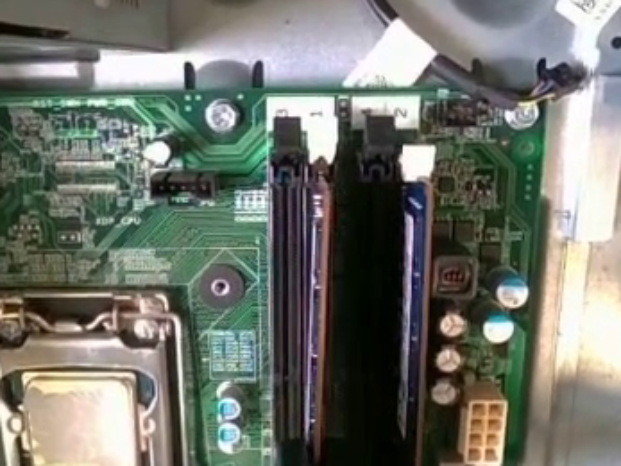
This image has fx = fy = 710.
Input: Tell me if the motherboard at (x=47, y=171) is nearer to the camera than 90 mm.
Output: No
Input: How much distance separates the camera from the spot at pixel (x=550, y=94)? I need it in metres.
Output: 0.170 m from the camera.
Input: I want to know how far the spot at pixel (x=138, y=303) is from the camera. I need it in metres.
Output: Depth: 0.179 m.
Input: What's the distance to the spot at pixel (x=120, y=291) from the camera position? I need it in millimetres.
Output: 180 mm, roughly.
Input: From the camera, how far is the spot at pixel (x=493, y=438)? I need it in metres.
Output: I'd estimate 0.186 m.
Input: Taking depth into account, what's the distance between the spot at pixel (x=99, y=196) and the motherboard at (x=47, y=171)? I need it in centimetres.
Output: approx 1.4 cm
